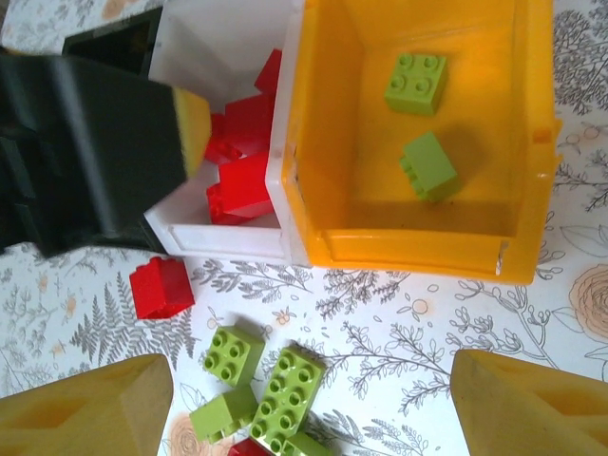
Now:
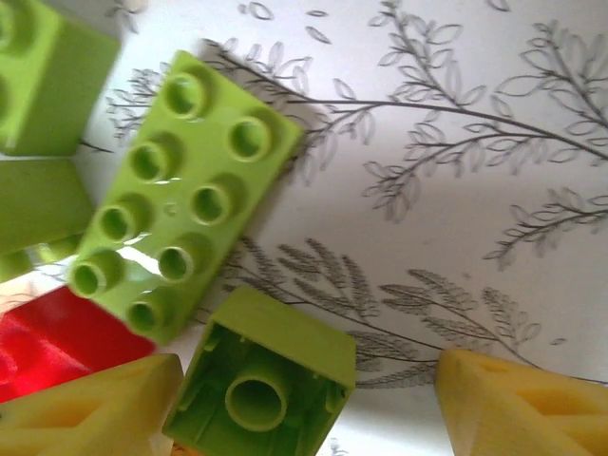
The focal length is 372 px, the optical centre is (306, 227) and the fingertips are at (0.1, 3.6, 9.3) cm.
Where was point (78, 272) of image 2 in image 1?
[253, 429]
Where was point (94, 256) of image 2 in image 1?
[259, 422]
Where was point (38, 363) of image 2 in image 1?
out of view
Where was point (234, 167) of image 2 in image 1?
[301, 385]
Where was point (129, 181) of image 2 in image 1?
[269, 393]
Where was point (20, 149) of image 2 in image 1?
[237, 385]
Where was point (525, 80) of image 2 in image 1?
[393, 342]
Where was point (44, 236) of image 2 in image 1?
[243, 415]
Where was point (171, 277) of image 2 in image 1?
[284, 428]
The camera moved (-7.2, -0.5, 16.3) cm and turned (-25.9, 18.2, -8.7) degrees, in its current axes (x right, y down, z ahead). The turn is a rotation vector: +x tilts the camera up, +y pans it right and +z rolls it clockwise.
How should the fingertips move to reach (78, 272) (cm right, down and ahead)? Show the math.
Match in image 1: (253, 429)
Lens distortion: too large to triangulate
Estimated depth ≈ 8.6 cm
Right of the camera = (x - centre x) * depth / focal length = (78 - 306) * 8.6 / 372 = -5.3 cm
Down from the camera = (y - centre y) * depth / focal length = (272 - 227) * 8.6 / 372 = 1.0 cm
From the fingertips = (right, down, depth) - fingertips = (-5.3, 1.0, 8.6) - (0.1, 3.6, 9.3) = (-5.4, -2.6, -0.7) cm
Would closing now pinch that exact spot? no
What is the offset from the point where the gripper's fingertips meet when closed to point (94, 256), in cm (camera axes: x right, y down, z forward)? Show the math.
Match in image 1: (259, 422)
Lens distortion: small, but the parallax is too slight for a reliable depth
Estimated depth ≈ 8.5 cm
Right of the camera = (x - centre x) * depth / focal length = (94 - 306) * 8.5 / 372 = -4.8 cm
Down from the camera = (y - centre y) * depth / focal length = (256 - 227) * 8.5 / 372 = 0.7 cm
From the fingertips = (right, down, depth) - fingertips = (-4.8, 0.7, 8.5) - (0.1, 3.6, 9.3) = (-4.9, -2.9, -0.8) cm
Would closing now pinch that exact spot? no
